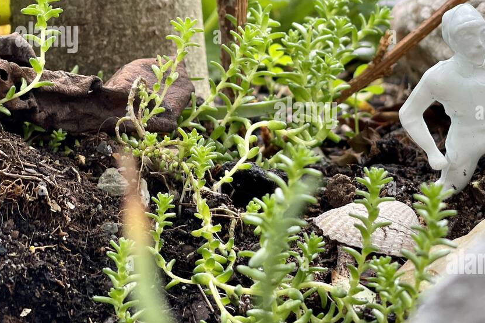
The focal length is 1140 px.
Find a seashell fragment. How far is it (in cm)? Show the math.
Pixel: (381, 236)
Opposite edges: (313, 222), (418, 226)
Apparent size = √((418 - 313)² + (226 - 222)²) = 105 px
Physical size ≈ 2.1 cm
Distance = focal length · physical size / apparent size = 1140 · 2.1 / 105 = 22.8 cm
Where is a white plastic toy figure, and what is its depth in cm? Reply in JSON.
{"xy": [477, 92], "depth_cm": 23.1}
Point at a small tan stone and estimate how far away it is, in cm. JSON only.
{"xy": [459, 247], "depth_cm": 21.3}
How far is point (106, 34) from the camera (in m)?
0.269
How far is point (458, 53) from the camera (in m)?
0.230
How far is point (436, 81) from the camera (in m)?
0.233
